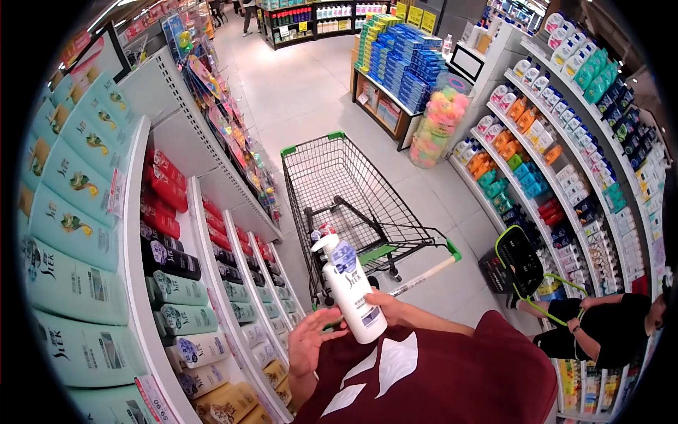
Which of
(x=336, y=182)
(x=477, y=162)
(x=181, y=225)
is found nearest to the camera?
(x=181, y=225)

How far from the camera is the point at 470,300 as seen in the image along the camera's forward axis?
1467 millimetres

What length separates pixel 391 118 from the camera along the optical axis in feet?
6.21

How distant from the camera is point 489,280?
1488mm

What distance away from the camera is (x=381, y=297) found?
0.38m

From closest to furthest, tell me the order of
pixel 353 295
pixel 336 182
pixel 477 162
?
pixel 353 295
pixel 336 182
pixel 477 162

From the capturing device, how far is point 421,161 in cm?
178.8

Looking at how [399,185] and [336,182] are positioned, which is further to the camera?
[399,185]

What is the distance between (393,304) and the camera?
39.1cm

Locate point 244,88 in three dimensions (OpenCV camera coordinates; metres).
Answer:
(-1.523, -1.865, 2.457)

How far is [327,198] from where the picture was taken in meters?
1.27

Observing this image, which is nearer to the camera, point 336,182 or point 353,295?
point 353,295

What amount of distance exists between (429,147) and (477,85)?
0.68 metres

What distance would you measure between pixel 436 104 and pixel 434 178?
75.0 centimetres

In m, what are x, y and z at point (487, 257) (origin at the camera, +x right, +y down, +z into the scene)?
(1.070, 0.318, 1.412)

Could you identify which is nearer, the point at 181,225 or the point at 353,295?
the point at 353,295

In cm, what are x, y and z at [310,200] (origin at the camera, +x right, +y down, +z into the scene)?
(-22.5, -9.7, 125.4)

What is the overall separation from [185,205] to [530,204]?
2.09m

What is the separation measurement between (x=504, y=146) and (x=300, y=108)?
2122mm

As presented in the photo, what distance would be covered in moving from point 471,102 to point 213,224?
5.648ft

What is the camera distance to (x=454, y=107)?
1.25 metres

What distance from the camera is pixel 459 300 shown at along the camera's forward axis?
147.8cm

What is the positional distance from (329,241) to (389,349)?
215 mm
